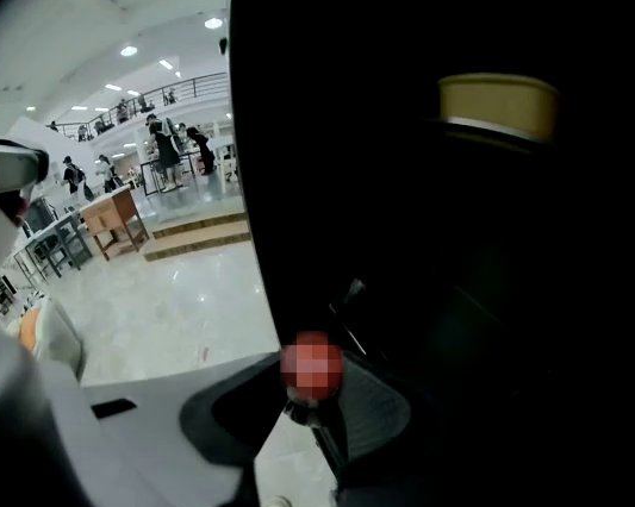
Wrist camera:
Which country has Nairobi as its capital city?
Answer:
Kenya
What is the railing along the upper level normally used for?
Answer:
Preventing people from falling
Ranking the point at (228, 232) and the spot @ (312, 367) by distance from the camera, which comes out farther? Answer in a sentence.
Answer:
The more distant is the point at (228, 232).
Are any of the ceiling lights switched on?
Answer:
Yes, several are lit.
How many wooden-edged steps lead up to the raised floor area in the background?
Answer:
There are two steps.
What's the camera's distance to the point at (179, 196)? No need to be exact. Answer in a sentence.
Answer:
That's 278cm.
